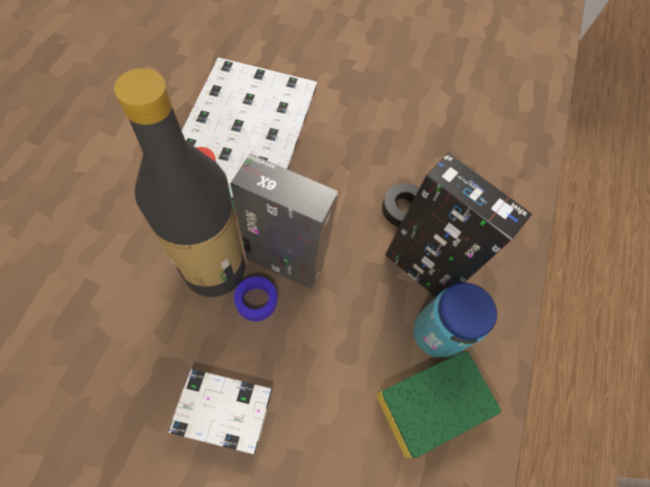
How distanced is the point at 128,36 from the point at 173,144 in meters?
0.509

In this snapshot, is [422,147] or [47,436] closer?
[47,436]

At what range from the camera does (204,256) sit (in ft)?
1.363

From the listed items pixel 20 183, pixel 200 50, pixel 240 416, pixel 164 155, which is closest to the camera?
pixel 164 155

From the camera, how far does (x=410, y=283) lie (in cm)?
55.0

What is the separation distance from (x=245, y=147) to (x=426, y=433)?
41.9 centimetres

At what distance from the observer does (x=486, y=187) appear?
396 millimetres

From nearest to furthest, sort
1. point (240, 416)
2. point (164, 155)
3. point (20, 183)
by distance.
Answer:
point (164, 155) < point (240, 416) < point (20, 183)

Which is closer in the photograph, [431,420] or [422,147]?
[431,420]

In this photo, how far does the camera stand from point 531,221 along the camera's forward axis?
23.77 inches

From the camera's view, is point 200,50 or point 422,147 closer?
point 422,147

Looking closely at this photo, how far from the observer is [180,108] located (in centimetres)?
63.7

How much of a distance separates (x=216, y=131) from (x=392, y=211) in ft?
0.876

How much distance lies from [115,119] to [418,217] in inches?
17.87

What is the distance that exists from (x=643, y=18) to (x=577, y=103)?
70.9cm

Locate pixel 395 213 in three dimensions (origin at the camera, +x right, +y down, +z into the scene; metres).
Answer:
(0.092, -0.039, 0.569)

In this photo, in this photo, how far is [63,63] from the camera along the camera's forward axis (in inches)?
25.76

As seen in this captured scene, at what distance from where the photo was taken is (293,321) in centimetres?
51.8

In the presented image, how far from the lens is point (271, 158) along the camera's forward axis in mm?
596

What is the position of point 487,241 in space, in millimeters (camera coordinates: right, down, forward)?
(149, -2, 399)

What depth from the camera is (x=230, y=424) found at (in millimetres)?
442

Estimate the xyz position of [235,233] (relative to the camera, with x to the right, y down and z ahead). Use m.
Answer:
(-0.091, -0.010, 0.440)

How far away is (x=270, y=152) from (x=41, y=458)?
17.01 inches
